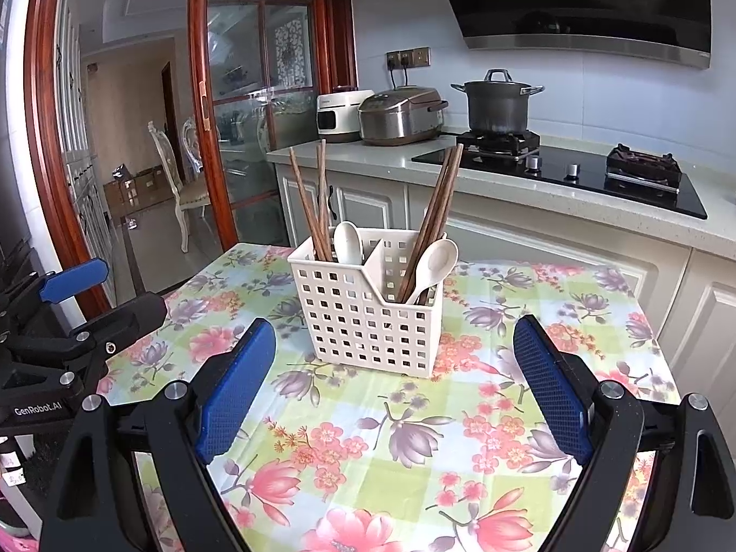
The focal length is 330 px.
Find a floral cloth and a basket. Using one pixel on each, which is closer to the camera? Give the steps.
Floral cloth: pixel (349, 473), depth ≈ 24.7 cm
Basket: pixel (355, 322), depth ≈ 33.9 cm
Compare the depths: 24.7 < 33.9
Closer: floral cloth
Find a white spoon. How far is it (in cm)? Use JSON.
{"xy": [440, 259], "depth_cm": 33.0}
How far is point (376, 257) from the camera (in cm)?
35.8
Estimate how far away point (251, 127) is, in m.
1.456
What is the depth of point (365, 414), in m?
0.312
